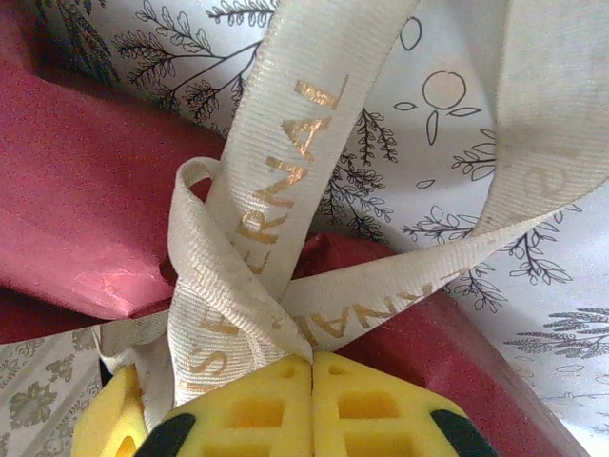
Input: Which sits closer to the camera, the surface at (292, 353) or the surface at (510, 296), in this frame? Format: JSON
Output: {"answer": "surface at (292, 353)"}
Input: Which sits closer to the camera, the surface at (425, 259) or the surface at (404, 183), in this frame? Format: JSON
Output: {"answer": "surface at (425, 259)"}
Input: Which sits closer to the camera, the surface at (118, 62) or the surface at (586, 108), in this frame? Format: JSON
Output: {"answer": "surface at (586, 108)"}
